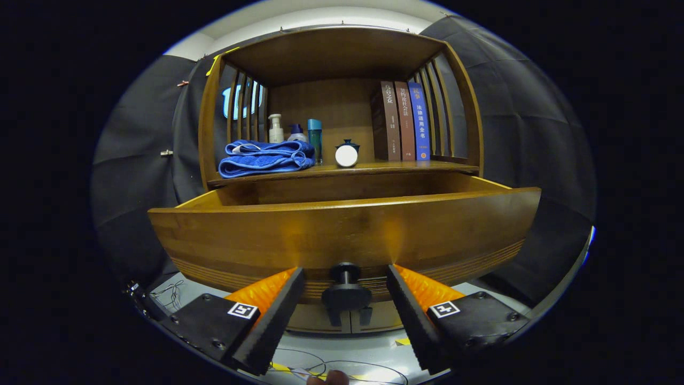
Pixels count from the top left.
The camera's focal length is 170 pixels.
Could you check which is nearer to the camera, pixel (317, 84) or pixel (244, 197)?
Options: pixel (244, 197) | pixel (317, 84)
pixel (244, 197)
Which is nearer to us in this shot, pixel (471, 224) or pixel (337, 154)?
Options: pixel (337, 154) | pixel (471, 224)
pixel (471, 224)
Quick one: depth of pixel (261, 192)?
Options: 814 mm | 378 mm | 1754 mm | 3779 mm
378 mm
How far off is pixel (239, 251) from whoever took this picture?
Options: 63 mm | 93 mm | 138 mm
138 mm
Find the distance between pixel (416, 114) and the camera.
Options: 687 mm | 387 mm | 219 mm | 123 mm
387 mm
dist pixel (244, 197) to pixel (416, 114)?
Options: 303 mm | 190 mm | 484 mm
484 mm
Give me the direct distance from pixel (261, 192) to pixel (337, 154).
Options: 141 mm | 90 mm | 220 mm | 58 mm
220 mm
